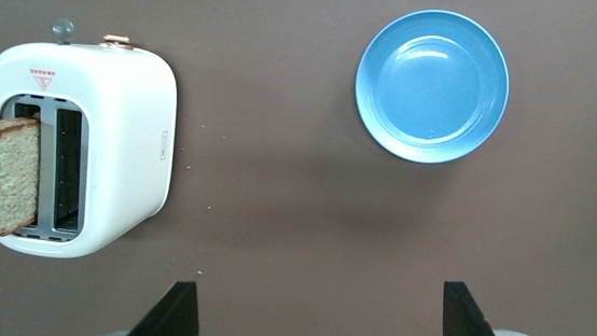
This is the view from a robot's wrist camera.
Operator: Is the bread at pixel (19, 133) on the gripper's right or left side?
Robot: Should be left.
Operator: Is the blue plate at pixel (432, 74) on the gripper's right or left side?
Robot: Should be right.
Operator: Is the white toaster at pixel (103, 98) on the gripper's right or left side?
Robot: Should be left.
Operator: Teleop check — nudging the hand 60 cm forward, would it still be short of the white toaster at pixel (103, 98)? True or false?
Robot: false
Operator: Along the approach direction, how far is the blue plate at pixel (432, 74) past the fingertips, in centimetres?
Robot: Around 40.2 cm forward.
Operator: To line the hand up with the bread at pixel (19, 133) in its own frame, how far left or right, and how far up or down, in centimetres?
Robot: Go 30.5 cm left and 4.1 cm up.
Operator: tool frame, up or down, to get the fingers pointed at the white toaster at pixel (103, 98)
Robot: You'd move up.
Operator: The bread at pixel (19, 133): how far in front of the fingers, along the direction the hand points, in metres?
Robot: Roughly 0.236 m ahead of the tips.
